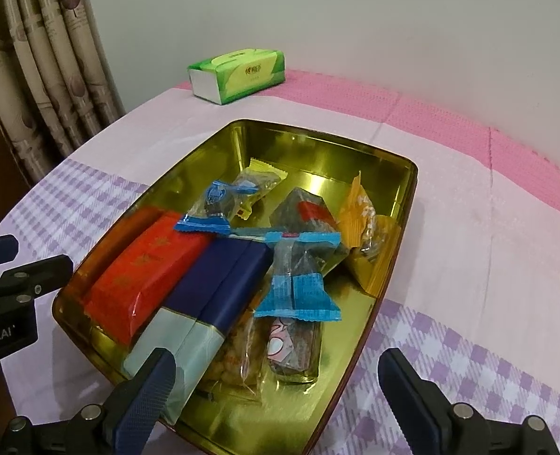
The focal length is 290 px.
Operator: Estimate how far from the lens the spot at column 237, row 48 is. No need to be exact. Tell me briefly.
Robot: 549 millimetres, roughly.
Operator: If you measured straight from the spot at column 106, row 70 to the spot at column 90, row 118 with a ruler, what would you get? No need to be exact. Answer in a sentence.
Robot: It comes to 189 millimetres.
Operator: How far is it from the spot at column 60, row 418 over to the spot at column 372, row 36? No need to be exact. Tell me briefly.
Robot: Best guess: 617 millimetres.
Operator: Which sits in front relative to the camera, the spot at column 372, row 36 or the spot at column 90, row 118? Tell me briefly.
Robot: Should be the spot at column 372, row 36.
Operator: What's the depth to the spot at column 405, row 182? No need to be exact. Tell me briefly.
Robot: Maybe 223 millimetres.
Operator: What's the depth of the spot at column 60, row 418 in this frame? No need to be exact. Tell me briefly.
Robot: Roughly 129 millimetres.
